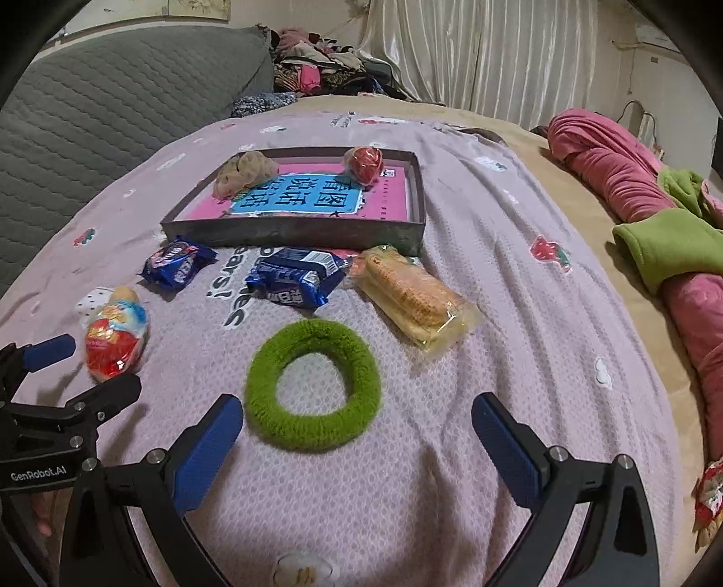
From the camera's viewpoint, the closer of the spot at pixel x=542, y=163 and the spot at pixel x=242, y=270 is the spot at pixel x=242, y=270.
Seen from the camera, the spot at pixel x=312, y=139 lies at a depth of 48.0 cm.
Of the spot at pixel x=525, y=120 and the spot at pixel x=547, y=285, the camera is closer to the spot at pixel x=547, y=285.
